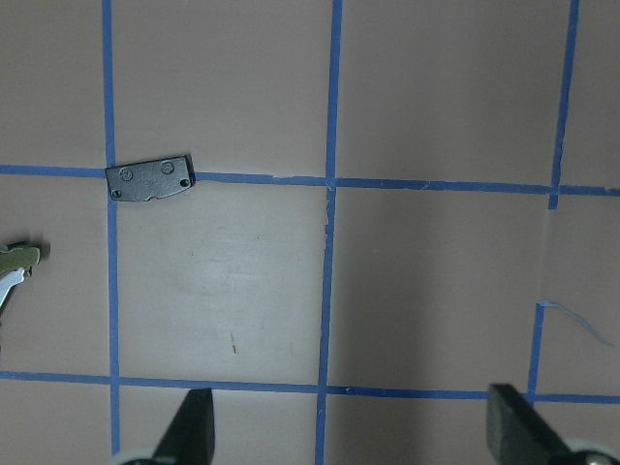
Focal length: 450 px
Judging by eye, the spot at pixel column 518, row 361 is 51.4 centimetres from the camera.
Seen from the camera, the spot at pixel column 27, row 282 lies at a depth of 50.9 centimetres.
The spot at pixel column 207, row 63 has a depth from the camera of 47.3 centimetres.
